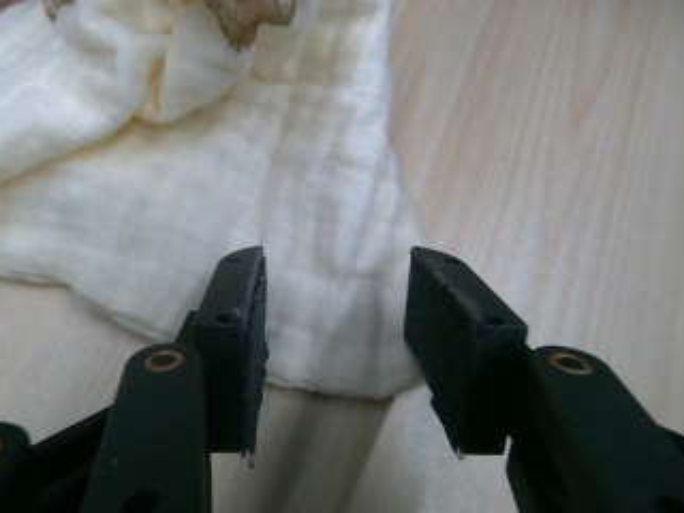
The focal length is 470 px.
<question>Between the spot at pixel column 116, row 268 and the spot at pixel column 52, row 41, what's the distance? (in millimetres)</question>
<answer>The distance is about 66 millimetres.</answer>
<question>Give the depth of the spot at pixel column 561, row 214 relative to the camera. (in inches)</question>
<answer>It's 5.7 inches away.</answer>
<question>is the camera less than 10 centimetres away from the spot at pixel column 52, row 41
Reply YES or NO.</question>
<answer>NO.</answer>
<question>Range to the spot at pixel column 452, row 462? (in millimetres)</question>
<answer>110 millimetres, roughly.</answer>
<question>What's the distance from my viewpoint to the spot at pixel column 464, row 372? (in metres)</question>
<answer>Roughly 0.073 metres.</answer>
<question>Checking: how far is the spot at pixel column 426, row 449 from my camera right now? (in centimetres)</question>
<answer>It's 11.0 centimetres away.</answer>
